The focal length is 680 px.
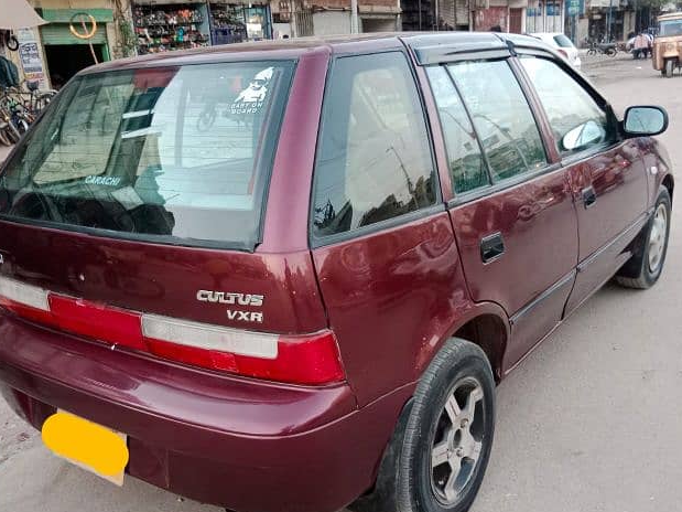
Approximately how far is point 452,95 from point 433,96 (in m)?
0.15

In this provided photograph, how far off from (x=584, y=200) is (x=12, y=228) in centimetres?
249

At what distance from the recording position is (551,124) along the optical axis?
3185 mm

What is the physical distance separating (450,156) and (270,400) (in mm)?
1120

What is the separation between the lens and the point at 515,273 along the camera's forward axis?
8.64 ft

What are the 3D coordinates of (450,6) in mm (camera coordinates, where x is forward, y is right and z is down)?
(28585, 4528, -10362)

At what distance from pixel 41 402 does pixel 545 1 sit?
39239 mm

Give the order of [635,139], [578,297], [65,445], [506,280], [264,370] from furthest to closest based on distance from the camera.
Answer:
[635,139]
[578,297]
[506,280]
[65,445]
[264,370]

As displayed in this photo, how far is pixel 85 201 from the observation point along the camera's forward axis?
2.18m

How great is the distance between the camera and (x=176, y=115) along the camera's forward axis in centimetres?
225

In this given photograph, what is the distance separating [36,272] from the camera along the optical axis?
225 centimetres

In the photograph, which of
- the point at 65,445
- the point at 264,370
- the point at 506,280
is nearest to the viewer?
the point at 264,370

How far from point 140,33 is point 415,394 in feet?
54.1

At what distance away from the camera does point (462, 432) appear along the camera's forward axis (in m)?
2.45

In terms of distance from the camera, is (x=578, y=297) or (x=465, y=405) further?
(x=578, y=297)

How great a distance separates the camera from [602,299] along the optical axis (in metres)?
4.51

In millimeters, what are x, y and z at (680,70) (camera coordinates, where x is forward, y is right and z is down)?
(26062, 12784, -6984)

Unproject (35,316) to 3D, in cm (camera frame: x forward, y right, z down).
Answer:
(233, -106, 21)

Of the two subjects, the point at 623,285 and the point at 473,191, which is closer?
the point at 473,191

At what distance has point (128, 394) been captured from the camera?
1.95 m

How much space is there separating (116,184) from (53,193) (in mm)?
292

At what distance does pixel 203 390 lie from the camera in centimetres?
189

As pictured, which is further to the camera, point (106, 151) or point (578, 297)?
point (578, 297)
